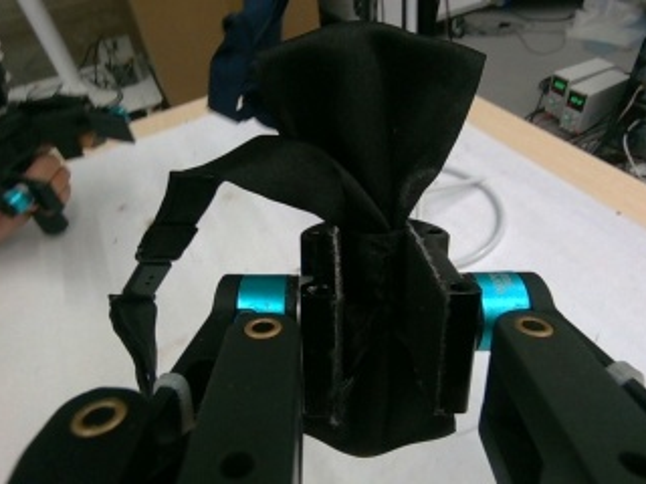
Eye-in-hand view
[INFO] deeper of the surface at (572, 178) and the bunched mask located at (372, 111): the surface at (572, 178)
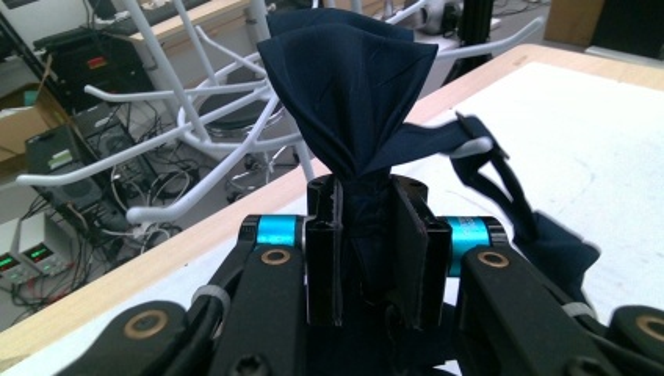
[INFO] deeper of the surface at (122, 226) and the surface at (179, 33): the surface at (122, 226)
